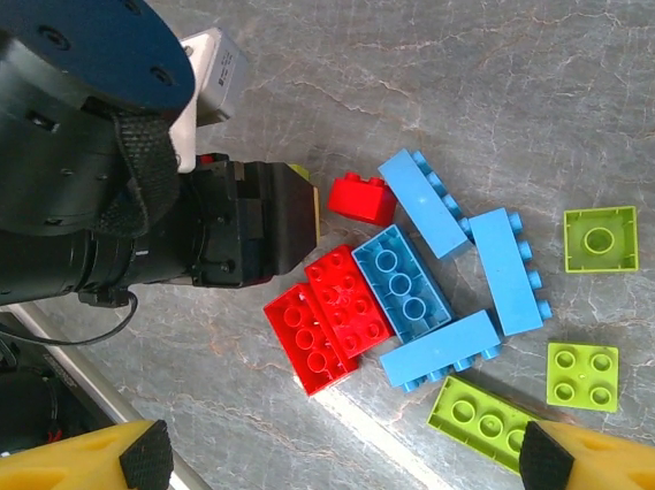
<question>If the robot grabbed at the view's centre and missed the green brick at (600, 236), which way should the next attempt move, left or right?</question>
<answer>Right</answer>
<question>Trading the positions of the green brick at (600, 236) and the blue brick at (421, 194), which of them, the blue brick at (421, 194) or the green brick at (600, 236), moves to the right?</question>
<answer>The blue brick</answer>
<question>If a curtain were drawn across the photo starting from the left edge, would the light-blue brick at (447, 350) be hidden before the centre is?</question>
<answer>No</answer>
